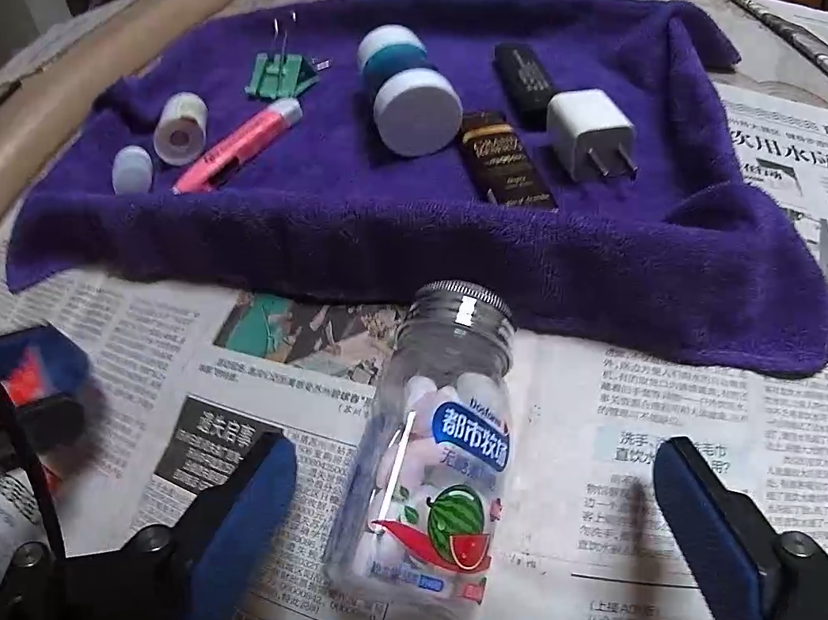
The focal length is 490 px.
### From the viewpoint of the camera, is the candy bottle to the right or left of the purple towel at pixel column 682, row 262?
Left.

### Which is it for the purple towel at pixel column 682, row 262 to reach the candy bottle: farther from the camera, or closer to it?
Closer.

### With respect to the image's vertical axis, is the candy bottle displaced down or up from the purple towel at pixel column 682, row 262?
Down.

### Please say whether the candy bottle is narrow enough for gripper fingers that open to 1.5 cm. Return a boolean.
False

